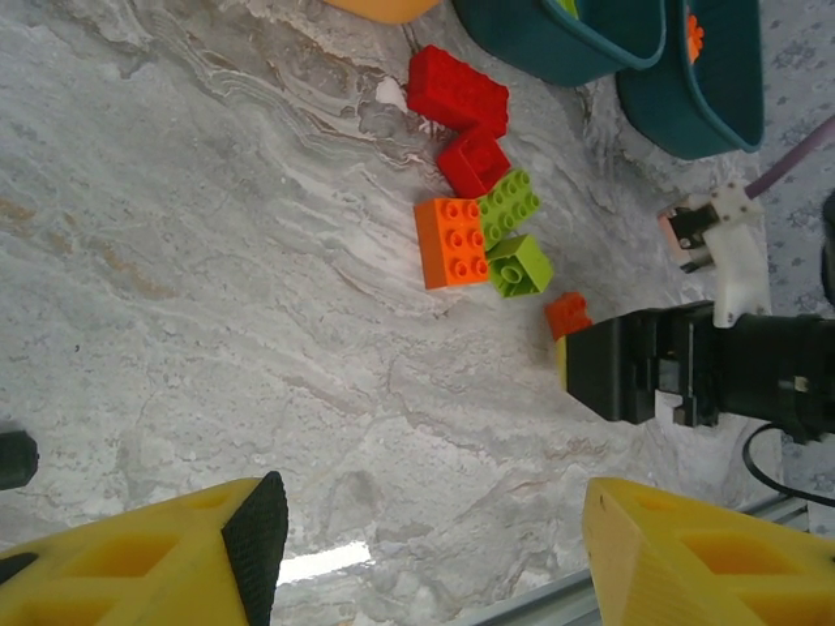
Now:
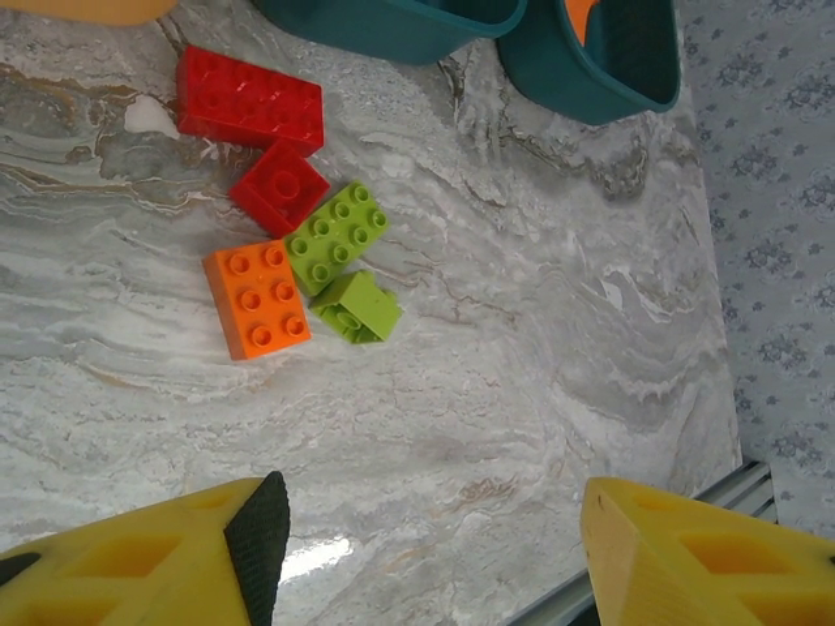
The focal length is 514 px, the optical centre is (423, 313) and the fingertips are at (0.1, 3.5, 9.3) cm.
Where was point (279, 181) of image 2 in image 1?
[479, 154]
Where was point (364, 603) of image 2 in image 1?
[494, 514]
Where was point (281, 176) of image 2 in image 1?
[480, 151]
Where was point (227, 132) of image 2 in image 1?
[446, 111]
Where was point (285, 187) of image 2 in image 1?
[482, 160]
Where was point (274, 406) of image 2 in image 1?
[449, 333]
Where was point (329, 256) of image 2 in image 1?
[499, 222]
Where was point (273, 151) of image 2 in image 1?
[477, 131]
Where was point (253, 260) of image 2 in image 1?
[460, 209]
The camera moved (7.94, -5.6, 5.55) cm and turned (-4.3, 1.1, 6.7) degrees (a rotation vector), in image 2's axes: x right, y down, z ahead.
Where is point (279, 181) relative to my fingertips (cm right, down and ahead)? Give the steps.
Match in image 1: (479, 154)
Lens distortion: small
With the camera's turn undone = (479, 154) rotated by (4.3, -1.1, -6.7) degrees = (449, 106)
Shift in x = 449 − 279 = 170 px
Pixels from centre = 449 − 423 = 26 px
Depth = (focal length × move right − pixels from centre × move ahead) / shift = (514 × 7.94 − 26 × 5.55) / 170 = (4081.16 − 144.3) / 170 = 3936.86 / 170 = 23.2 cm
Right of the camera = (x − centre x) × depth / focal length = (279 − 423) × 23.2 / 514 = -6.5 cm
Down from the camera = (y − centre y) × depth / focal length = (181 − 313) × 23.2 / 514 = -6.0 cm
Offset = (right, down, depth) − fingertips = (-6.5, -6.0, 23.2) − (0.1, 3.5, 9.3) = (-6.6, -9.5, 13.9) cm
Would closing now pinch that exact spot? no
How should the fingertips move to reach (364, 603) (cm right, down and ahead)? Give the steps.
Match in image 1: (494, 514)
Lens distortion: small
With the camera's turn undone = (494, 514) rotated by (4.3, -1.1, -6.7) degrees = (502, 462)
Shift in y = 462 − 603 = -141 px
Pixels from centre = 462 − 313 = 149 px
Depth = (focal length × move down − pixels from centre × move ahead) / shift = (514 × (-5.6) − 149 × 5.55) / (-141) = (-2878.4 − 826.95) / (-141) = -3705.35 / (-141) = 26.3 cm
Right of the camera ≈ -3.1 cm
Down from the camera ≈ 15.0 cm
Offset = (right, down, depth) − fingertips = (-3.1, 15.0, 26.3) − (0.1, 3.5, 9.3) = (-3.2, 11.5, 17.0) cm
Would closing now pinch that exact spot? no
